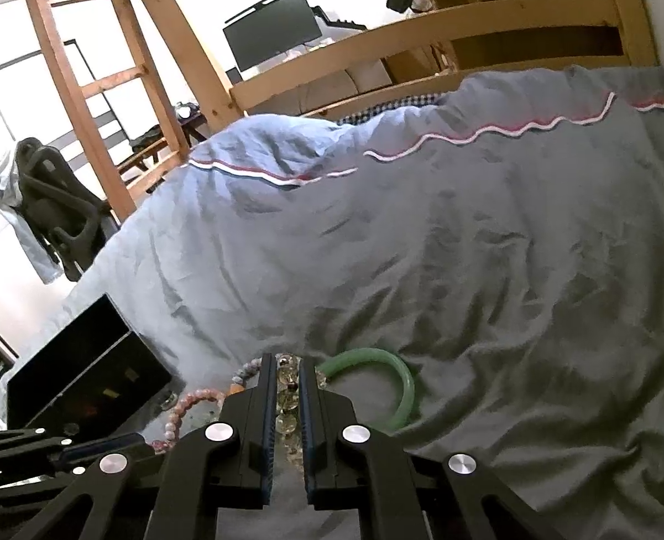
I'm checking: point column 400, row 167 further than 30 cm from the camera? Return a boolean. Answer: true
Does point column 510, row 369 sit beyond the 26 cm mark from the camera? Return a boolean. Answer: false
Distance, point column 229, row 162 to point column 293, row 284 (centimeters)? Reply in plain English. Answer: My estimate is 31.2 cm.
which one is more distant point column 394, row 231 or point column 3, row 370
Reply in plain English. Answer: Point column 3, row 370, it's more distant.
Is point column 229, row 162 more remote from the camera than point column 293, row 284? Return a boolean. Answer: true
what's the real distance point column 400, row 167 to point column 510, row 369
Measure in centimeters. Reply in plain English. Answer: Around 26.8 cm, point to point.
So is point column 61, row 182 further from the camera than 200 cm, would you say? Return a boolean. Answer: false
